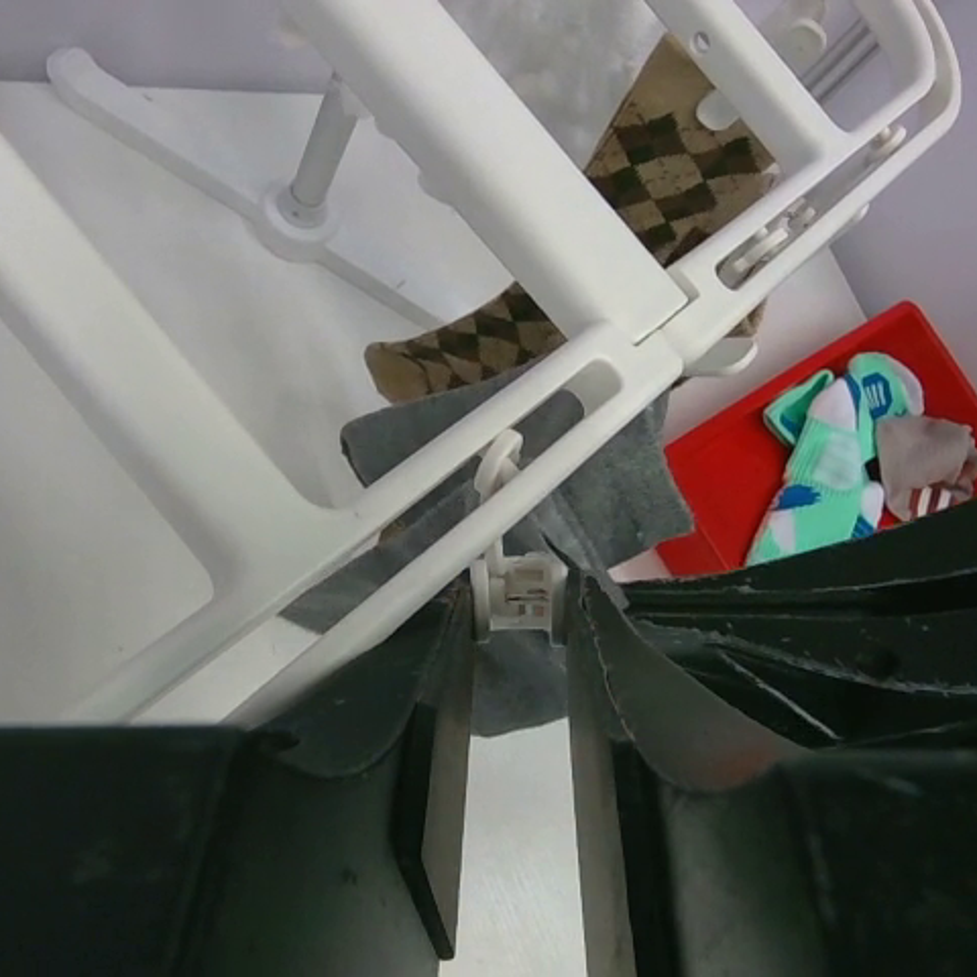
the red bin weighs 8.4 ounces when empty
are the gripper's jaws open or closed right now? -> partly open
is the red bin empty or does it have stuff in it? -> the red bin has some socks in it.
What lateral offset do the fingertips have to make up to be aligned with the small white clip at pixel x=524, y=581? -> Right by 1 mm
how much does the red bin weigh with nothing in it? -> 8.4 ounces
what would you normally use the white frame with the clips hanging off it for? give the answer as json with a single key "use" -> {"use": "hanging laundry such as socks up to dry"}
